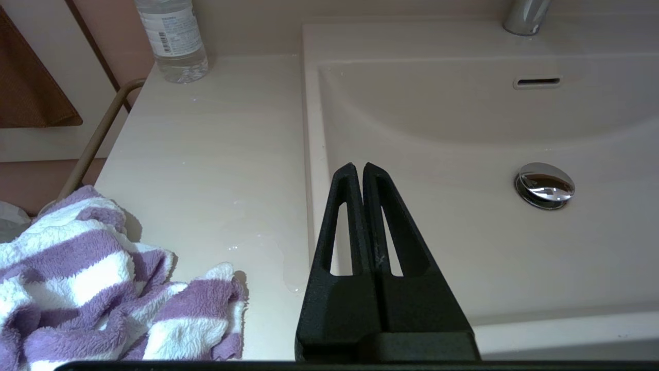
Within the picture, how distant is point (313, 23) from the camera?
46.7 cm

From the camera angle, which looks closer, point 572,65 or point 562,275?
point 562,275

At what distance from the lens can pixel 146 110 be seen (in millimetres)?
402

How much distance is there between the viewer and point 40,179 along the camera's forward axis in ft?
2.07

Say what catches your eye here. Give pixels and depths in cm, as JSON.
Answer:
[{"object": "sink basin", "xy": [463, 248], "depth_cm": 36.3}]

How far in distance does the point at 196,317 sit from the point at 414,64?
0.36 meters

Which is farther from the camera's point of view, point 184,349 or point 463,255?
point 463,255

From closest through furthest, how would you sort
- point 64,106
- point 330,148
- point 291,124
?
point 330,148 < point 291,124 < point 64,106

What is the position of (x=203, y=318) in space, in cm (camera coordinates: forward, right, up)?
(22.0, -8.4, -8.5)

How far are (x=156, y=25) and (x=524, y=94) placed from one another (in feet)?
1.54

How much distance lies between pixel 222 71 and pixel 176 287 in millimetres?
339

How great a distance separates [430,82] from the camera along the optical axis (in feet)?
1.40

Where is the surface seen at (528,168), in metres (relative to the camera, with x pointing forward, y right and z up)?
(0.437, 0.260, 0.029)

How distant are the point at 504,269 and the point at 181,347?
0.31 m

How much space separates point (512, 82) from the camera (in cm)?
43.5

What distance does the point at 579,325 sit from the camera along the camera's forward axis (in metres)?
0.20

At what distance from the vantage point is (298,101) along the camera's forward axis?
0.43 m

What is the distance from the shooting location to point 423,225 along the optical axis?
1.244 ft
